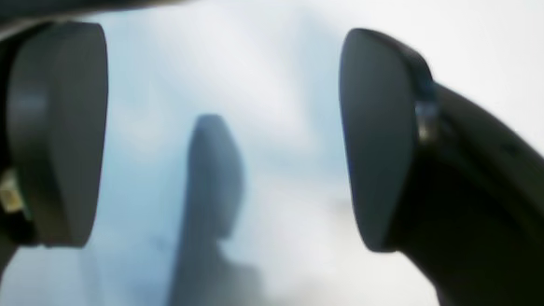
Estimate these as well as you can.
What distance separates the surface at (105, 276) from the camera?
The depth is 20.5 centimetres.

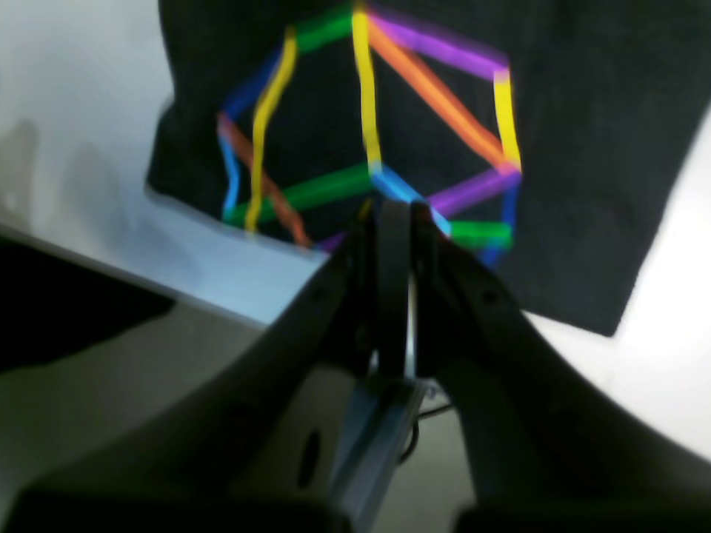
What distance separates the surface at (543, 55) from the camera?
The depth is 15.2 centimetres.

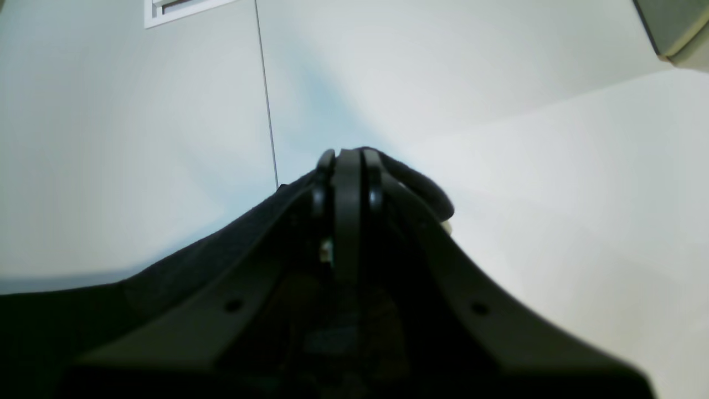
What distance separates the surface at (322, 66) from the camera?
The depth is 26.5 centimetres.

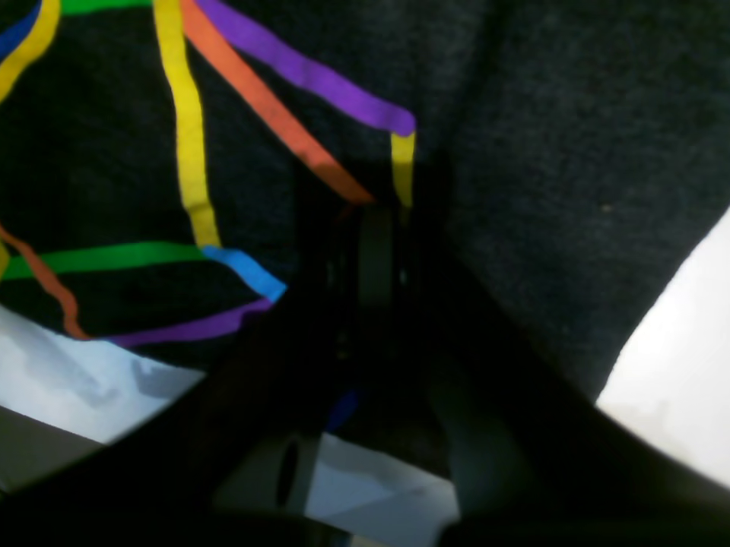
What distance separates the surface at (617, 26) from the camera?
The depth is 8.7 centimetres.

